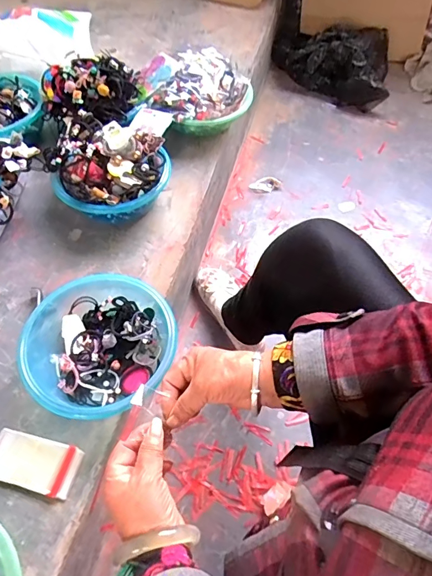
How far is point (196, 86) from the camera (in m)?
0.91
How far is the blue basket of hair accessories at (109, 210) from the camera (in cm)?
81.1
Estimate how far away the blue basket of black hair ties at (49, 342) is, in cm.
64.1
